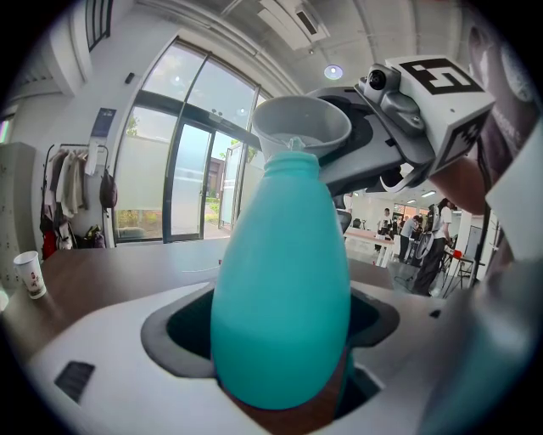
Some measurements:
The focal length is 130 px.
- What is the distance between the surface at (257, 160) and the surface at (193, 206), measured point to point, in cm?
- 198.3 centimeters.
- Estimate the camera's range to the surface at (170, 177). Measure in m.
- 1.824 meters.
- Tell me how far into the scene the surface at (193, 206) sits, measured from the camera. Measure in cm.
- 229.4 centimeters.
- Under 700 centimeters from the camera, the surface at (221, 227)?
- Yes.
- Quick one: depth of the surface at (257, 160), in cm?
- 323.1 centimeters.
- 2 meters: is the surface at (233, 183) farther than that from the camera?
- Yes.
